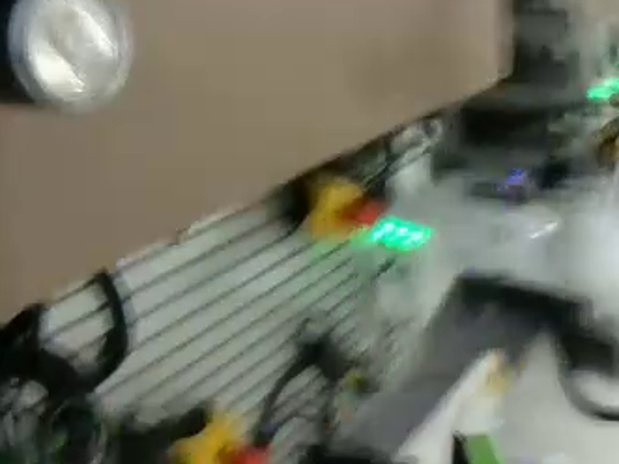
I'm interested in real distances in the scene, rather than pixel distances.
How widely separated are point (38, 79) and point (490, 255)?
2.622 ft

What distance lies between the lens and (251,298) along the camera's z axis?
84.1 centimetres

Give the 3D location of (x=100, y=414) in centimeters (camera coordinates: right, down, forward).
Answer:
(-20.3, 17.7, 61.8)

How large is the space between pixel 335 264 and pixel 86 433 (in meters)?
0.489

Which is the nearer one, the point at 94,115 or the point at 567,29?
the point at 94,115

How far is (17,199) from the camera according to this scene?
0.399 m

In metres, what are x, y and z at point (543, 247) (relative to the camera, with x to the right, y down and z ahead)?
(0.319, 0.018, 0.885)

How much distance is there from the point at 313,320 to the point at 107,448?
14.57 inches

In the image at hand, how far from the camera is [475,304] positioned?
390.1cm

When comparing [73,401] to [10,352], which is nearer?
[10,352]

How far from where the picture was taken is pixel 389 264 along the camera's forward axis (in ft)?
3.383

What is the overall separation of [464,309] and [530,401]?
84.6cm

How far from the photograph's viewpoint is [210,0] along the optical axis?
20.34 inches

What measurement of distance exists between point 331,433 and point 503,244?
1.334 feet

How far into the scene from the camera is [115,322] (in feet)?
2.151

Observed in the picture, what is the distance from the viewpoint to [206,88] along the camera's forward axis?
0.527 metres

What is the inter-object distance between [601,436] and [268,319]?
2616 millimetres

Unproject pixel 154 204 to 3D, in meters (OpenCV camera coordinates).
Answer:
(-0.116, -0.021, 0.498)

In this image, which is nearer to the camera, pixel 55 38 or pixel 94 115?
pixel 55 38

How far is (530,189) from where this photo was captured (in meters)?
2.866

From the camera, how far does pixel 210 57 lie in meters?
0.525

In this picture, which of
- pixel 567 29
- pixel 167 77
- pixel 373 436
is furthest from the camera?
pixel 567 29

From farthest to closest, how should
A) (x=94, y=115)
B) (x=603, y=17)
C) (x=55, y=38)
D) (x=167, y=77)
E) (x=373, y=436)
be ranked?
(x=603, y=17) → (x=373, y=436) → (x=167, y=77) → (x=94, y=115) → (x=55, y=38)
